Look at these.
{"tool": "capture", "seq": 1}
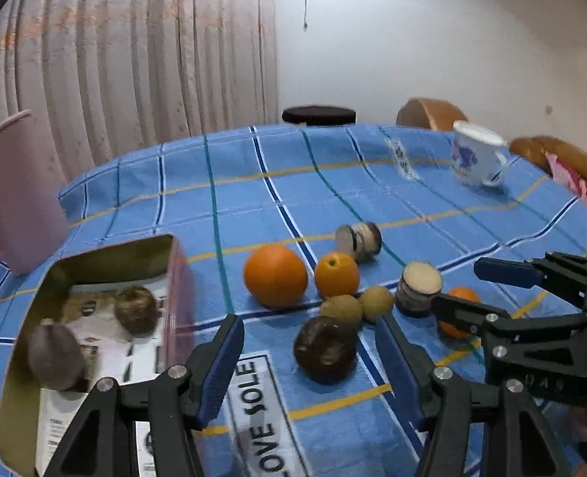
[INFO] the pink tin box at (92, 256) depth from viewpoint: 18.8 centimetres
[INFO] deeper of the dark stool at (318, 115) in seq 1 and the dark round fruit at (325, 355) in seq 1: the dark stool
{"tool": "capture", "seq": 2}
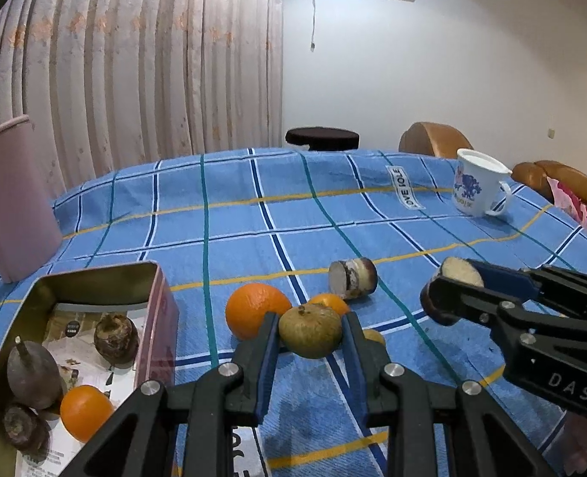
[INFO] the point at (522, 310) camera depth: 7.8 centimetres
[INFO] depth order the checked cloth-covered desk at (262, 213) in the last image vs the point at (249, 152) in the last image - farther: the point at (249, 152) in the last image
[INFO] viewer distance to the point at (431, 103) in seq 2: 201.3 centimetres
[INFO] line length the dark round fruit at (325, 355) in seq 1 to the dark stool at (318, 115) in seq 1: 206.7 centimetres
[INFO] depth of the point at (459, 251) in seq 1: 23.3 centimetres
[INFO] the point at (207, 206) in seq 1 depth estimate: 32.1 centimetres
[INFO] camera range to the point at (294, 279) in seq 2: 23.6 centimetres
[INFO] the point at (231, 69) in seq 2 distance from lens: 156.5 centimetres
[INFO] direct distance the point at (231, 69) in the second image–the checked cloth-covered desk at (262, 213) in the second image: 174.6 centimetres
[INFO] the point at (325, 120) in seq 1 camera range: 191.8 centimetres
